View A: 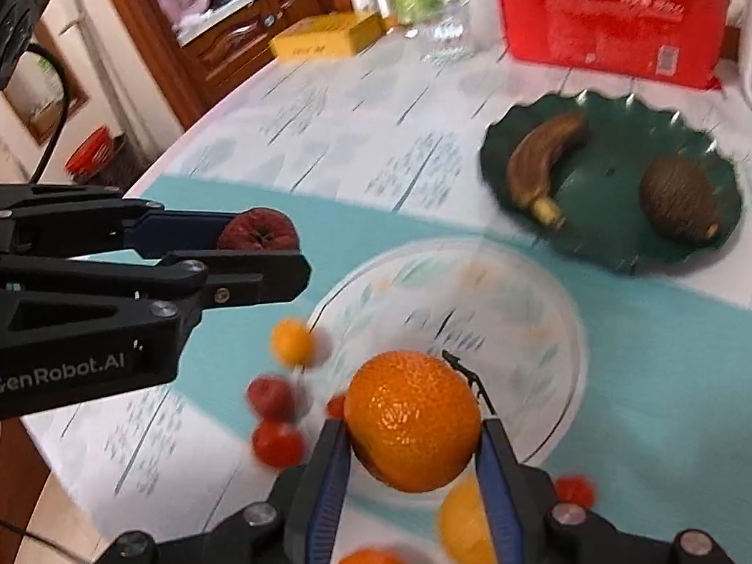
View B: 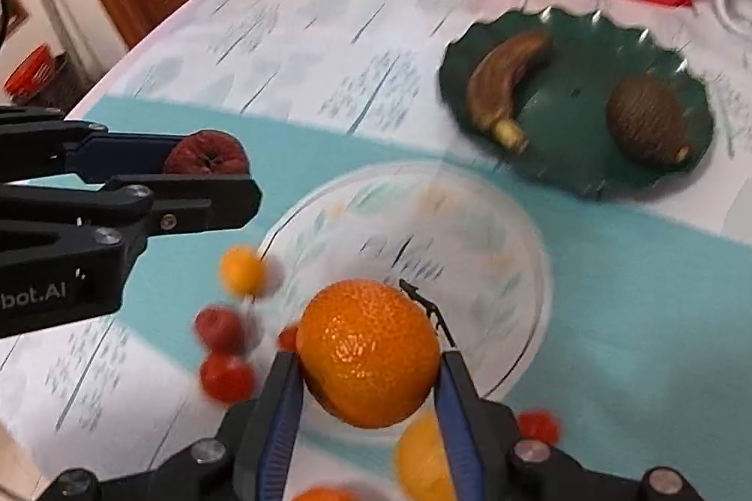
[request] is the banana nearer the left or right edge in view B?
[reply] Right.
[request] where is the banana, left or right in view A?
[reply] Right.
